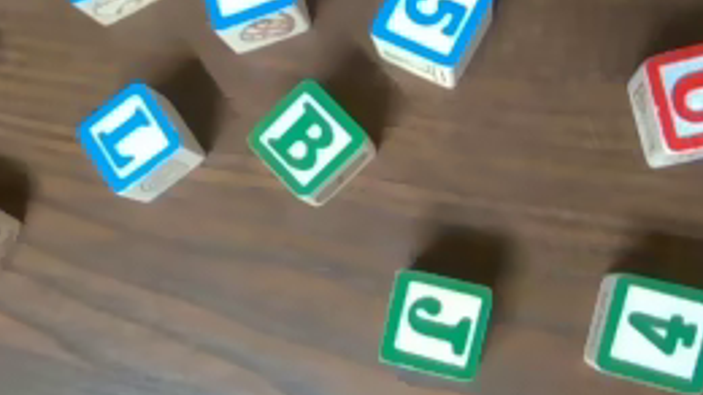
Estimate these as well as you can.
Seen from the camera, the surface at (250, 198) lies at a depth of 32.6 cm.
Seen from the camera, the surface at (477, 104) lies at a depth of 31.9 cm.
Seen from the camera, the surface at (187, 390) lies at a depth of 32.1 cm.
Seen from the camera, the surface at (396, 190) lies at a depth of 31.9 cm.
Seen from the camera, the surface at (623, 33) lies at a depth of 31.6 cm.
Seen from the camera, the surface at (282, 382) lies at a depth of 31.7 cm.
